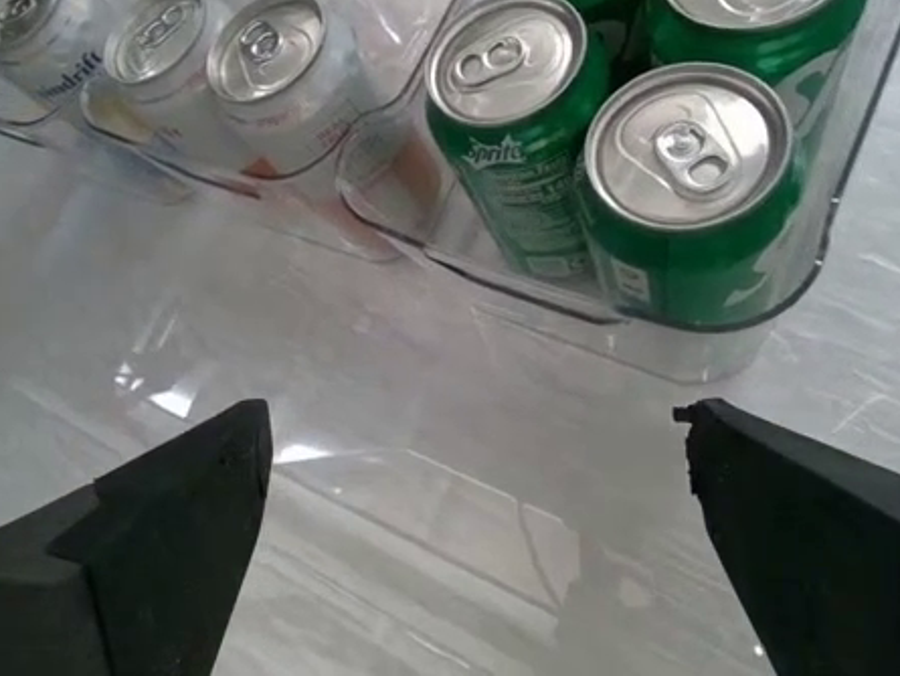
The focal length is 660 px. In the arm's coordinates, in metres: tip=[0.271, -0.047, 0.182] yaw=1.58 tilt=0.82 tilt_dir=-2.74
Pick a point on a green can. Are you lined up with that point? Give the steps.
Green can: pixel (690, 179)
Where the gripper would land if it went straight down: (625, 519)
Error right in the picture ~ 0.041 m
Error up in the picture ~ 0.080 m
Picture right, in the arm's axes = (cos(yaw), sin(yaw)) = (cos(1.58), sin(1.58)) = (-0.009, 1.000)
Picture up, in the arm's axes = (-sin(yaw), cos(yaw)) = (-1.000, -0.009)
Move = error right * picture right + error up * picture up = 0.041 * (-0.009, 1.000) + 0.080 * (-1.000, -0.009) = (-0.080, 0.040) m
New position = tip + move = (0.271, -0.047) + (-0.080, 0.040) = (0.191, -0.007) m
Length of the move = sqrt((-0.080)**2 + 0.040**2) = 0.089 m
Lined up (within 0.02 m)? 0.089 >= 0.02, so no
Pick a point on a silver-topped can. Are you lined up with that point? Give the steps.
Silver-topped can: pixel (160, 39)
Where the gripper would land if it went straight down: (625, 519)
Error right in the picture ~ -0.161 m
Error up in the picture ~ 0.196 m
Picture right, in the arm's axes = (cos(yaw), sin(yaw)) = (cos(1.58), sin(1.58)) = (-0.009, 1.000)
Picture up, in the arm's axes = (-sin(yaw), cos(yaw)) = (-1.000, -0.009)
Move = error right * picture right + error up * picture up = -0.161 * (-0.009, 1.000) + 0.196 * (-1.000, -0.009) = (-0.195, -0.163) m
New position = tip + move = (0.271, -0.047) + (-0.195, -0.163) = (0.076, -0.210) m
Length of the move = sqrt((-0.195)**2 + (-0.163)**2) = 0.254 m
Lined up (within 0.02 m)? 0.254 >= 0.02, so no
